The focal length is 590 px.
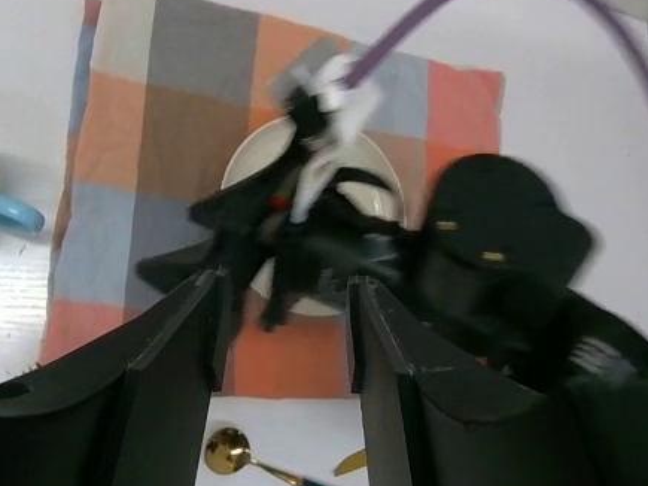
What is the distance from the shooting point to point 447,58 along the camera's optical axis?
69.5 cm

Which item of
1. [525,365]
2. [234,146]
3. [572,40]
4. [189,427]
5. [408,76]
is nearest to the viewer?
[189,427]

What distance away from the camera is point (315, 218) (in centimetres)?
30.5

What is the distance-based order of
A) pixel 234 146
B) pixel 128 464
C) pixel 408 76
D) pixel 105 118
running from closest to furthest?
pixel 128 464
pixel 105 118
pixel 234 146
pixel 408 76

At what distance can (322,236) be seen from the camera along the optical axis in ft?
1.001

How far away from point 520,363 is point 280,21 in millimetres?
440

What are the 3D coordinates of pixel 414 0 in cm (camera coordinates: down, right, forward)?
(-28.8, 10.8, 68.6)

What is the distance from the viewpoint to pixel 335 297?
0.315m

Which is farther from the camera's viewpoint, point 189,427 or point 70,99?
point 70,99

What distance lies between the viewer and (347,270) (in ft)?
0.996

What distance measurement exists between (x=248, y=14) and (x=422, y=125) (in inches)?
8.82

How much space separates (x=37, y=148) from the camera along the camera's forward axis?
1.602ft

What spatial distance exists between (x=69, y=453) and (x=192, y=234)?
0.482 meters

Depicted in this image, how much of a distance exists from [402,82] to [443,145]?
0.274 ft

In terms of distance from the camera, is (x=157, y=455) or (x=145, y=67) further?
(x=145, y=67)

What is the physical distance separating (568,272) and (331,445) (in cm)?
39.7

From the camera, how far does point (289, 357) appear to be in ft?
1.837

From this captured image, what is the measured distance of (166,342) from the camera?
9.9cm

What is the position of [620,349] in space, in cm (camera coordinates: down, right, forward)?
(5.0, 14.0, 28.1)

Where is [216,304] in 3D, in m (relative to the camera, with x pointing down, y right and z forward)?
(0.015, -0.027, 0.145)

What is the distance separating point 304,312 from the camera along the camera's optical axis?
55.6cm

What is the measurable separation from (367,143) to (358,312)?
19.00 inches

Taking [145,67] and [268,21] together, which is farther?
[268,21]
